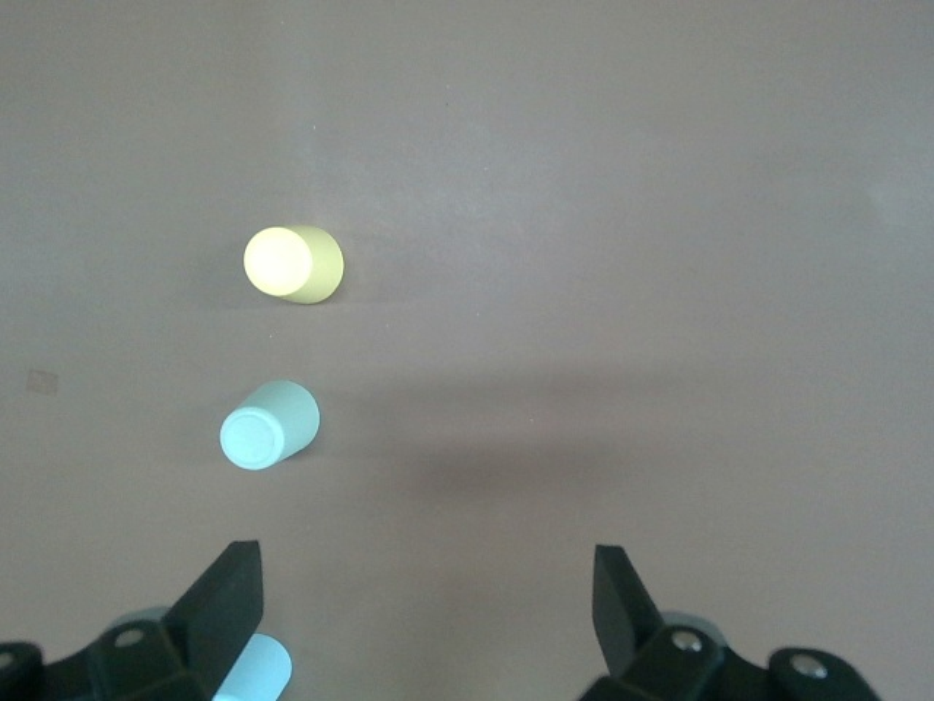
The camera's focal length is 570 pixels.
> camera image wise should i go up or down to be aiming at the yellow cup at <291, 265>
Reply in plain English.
Camera frame says up.
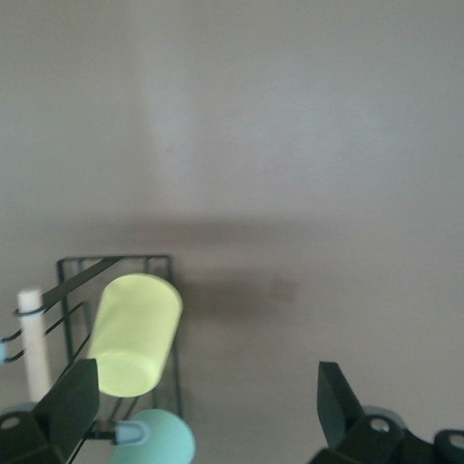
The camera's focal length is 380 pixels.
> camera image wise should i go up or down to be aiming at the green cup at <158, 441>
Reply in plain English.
Camera frame says down.
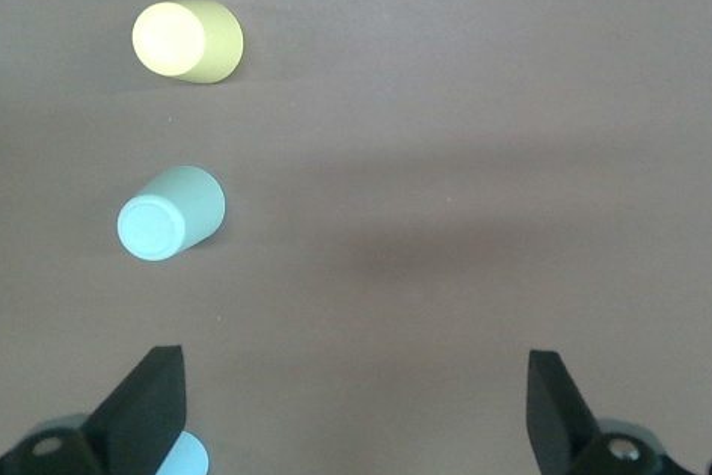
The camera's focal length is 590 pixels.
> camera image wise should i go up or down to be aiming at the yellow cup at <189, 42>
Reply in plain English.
Camera frame says up.
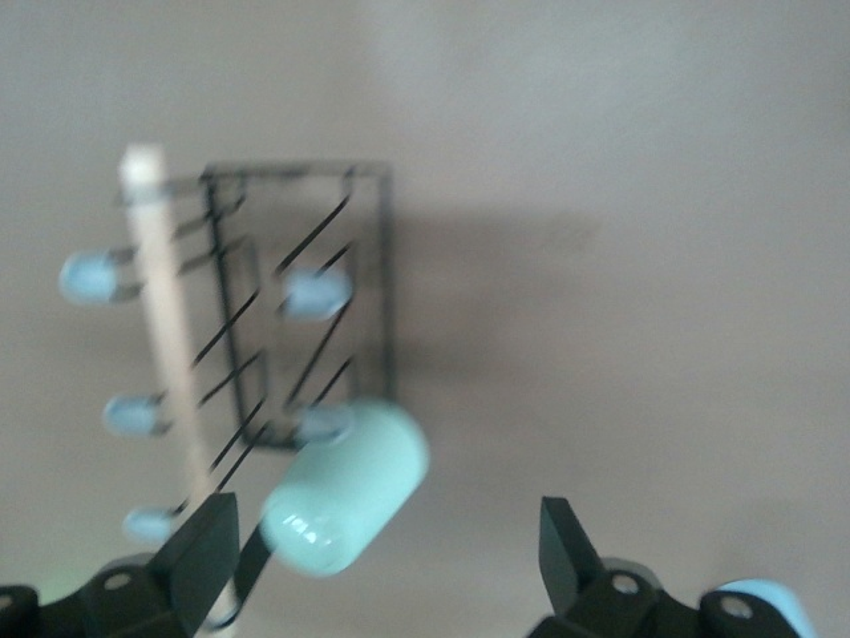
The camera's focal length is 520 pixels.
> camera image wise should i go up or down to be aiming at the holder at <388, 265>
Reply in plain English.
Camera frame says up.
